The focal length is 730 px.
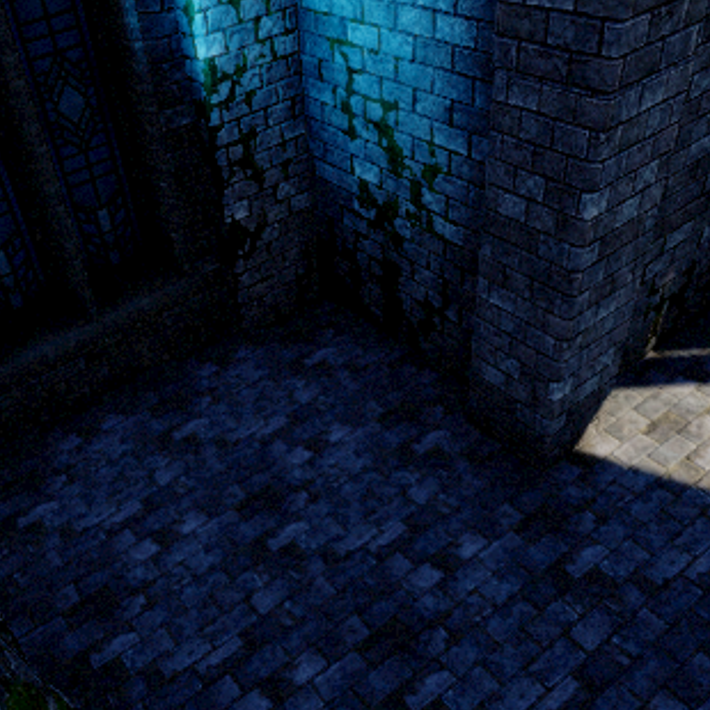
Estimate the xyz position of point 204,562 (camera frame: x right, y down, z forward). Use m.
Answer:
(-1.16, 1.57, 5.46)

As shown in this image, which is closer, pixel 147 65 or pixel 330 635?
pixel 330 635

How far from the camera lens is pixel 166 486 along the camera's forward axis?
237 inches

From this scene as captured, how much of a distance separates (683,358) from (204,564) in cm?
460

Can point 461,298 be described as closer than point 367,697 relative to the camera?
No

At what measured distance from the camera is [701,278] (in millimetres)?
7059

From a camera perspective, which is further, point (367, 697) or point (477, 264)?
point (477, 264)

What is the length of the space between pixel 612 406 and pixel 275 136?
147 inches

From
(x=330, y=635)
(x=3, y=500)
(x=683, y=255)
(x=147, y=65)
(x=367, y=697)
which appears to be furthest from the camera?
(x=683, y=255)

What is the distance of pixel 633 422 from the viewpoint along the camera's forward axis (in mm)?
6494

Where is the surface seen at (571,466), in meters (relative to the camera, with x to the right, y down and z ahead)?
(1.65, 0.87, 6.15)

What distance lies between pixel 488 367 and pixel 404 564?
166cm

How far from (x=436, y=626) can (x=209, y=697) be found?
1.57 m

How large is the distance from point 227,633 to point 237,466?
4.98 feet

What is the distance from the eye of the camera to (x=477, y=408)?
634 cm

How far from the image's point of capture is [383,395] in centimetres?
681

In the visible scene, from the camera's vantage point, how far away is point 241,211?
665 cm

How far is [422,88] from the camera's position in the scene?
5541mm

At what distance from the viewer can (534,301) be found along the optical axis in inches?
207

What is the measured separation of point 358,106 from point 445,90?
1026 mm

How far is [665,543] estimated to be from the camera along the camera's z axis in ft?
18.3

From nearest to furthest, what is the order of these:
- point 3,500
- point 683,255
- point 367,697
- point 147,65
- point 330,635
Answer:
point 367,697 < point 330,635 < point 147,65 < point 3,500 < point 683,255

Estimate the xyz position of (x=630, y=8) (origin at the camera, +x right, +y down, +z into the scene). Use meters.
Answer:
(1.34, -1.74, 3.90)
